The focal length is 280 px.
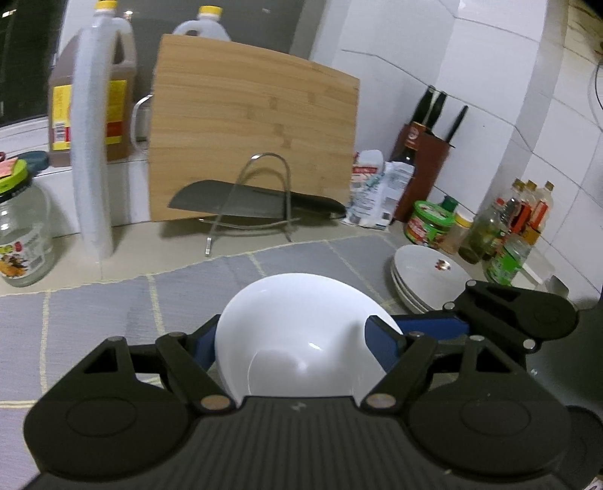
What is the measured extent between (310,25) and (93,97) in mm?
492

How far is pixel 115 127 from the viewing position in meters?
0.301

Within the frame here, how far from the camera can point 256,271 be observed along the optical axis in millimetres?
386

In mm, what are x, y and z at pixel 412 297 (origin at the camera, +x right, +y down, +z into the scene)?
(158, 64, 369)

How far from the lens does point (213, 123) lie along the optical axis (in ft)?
1.084

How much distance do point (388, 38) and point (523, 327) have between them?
24.09 inches

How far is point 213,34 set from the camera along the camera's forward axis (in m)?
0.315

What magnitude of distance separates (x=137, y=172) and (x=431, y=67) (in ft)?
2.323

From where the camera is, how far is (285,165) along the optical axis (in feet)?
1.249

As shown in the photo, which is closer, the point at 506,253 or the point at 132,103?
the point at 132,103

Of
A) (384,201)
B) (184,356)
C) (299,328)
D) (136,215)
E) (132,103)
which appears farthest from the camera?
(384,201)

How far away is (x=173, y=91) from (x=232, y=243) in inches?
9.52

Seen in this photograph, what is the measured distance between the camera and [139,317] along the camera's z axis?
27.0 centimetres

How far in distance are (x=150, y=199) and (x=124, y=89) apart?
166 mm

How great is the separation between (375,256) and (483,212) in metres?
0.321

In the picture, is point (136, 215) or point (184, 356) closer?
point (184, 356)

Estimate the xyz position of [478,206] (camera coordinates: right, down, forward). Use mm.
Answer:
(436, -111, 581)

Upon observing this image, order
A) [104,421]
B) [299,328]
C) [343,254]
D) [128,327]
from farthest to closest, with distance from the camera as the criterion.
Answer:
[343,254] > [128,327] > [299,328] > [104,421]

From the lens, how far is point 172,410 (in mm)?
52

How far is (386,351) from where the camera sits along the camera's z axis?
0.118m

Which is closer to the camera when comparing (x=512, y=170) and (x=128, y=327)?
(x=128, y=327)

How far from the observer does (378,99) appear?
0.547m

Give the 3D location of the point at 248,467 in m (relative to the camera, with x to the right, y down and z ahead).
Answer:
(-0.009, 0.038, 0.038)
